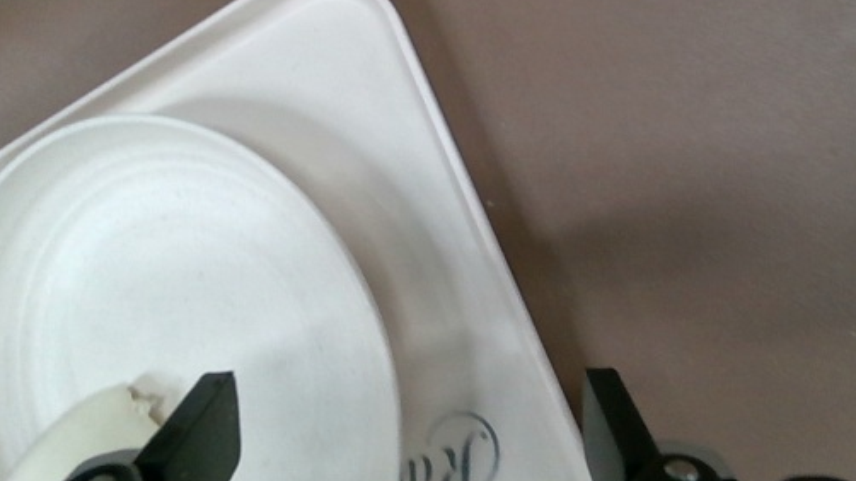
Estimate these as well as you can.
- Shift needed to aim at the bun seen at (84, 435), excluding any forward motion in cm? Tell me briefly.
- Approximately 12.2 centimeters left and 5.2 centimeters down.
